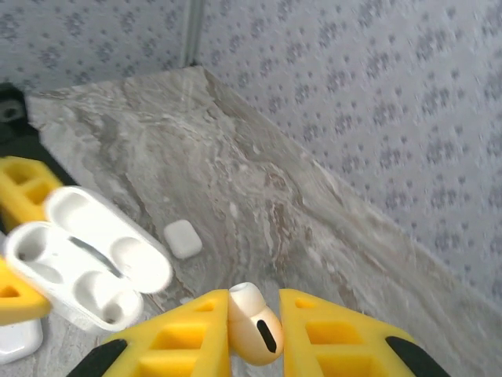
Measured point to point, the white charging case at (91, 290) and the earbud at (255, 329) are 3.2 inches apart.
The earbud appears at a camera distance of 3.2 inches.
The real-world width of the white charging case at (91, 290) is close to 2.1 inches.
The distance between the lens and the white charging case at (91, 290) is 4.9 inches.
